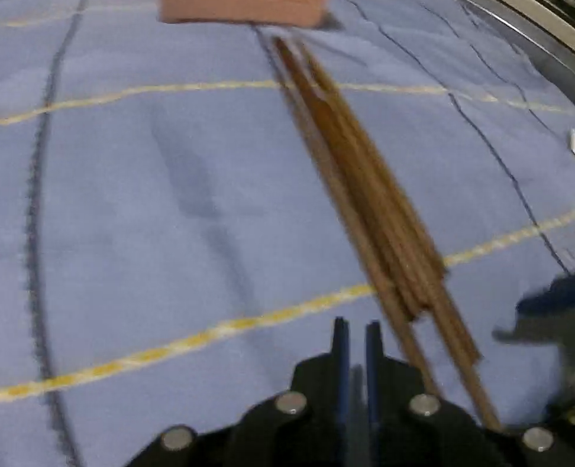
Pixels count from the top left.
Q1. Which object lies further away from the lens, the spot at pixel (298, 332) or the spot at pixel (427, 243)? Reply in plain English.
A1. Depth comparison of the spot at pixel (298, 332) and the spot at pixel (427, 243): the farther is the spot at pixel (427, 243).

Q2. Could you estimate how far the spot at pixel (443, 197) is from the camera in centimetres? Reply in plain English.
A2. From the lens, the spot at pixel (443, 197) is about 22.1 cm away.

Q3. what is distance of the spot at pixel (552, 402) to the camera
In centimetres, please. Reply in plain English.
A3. The spot at pixel (552, 402) sits 10.8 cm from the camera.

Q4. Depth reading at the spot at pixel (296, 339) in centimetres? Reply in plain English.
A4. From the lens, the spot at pixel (296, 339) is about 14.6 cm away.

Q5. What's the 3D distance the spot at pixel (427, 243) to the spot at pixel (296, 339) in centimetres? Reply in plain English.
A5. A straight line from the spot at pixel (427, 243) to the spot at pixel (296, 339) would be 9.4 cm long.

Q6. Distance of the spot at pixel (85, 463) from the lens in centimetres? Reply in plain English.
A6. From the lens, the spot at pixel (85, 463) is about 9.7 cm away.

